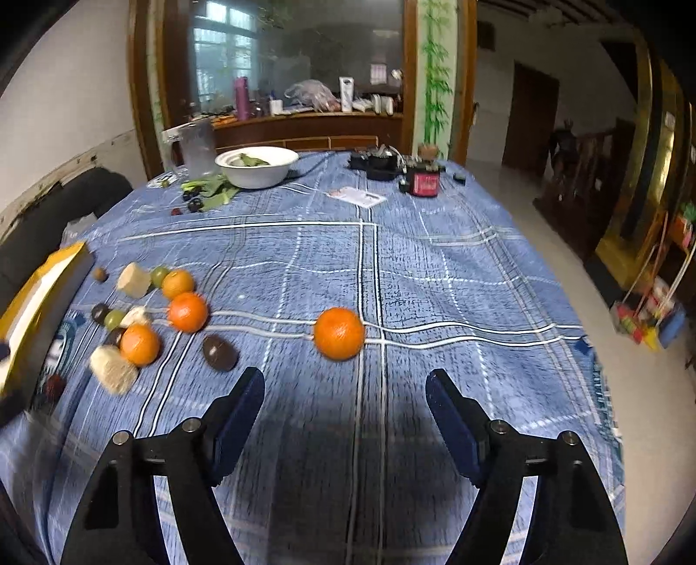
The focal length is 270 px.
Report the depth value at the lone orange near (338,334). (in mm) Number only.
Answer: 169
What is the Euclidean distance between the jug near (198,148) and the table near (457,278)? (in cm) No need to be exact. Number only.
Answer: 55
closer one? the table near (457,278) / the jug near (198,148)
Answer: table
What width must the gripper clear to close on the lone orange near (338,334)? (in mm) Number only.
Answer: 34
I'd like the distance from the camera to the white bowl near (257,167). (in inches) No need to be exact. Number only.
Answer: 15
